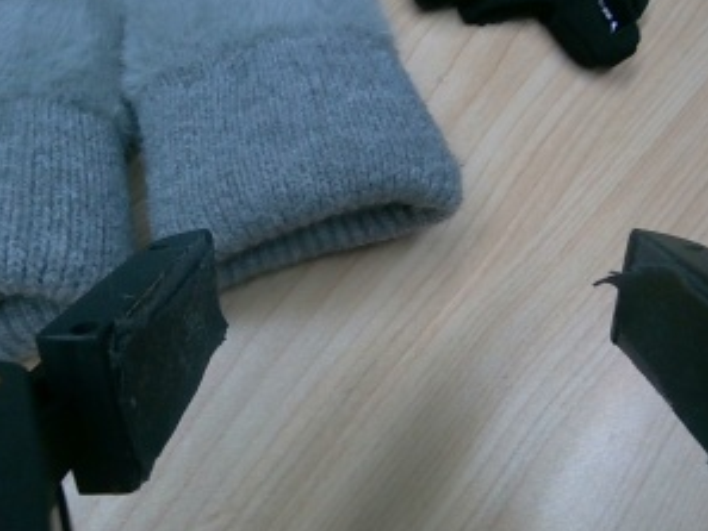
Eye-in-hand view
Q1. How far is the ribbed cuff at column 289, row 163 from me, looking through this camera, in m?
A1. 0.143 m

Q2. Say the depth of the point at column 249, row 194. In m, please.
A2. 0.140 m

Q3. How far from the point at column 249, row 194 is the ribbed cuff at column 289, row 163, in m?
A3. 0.014 m

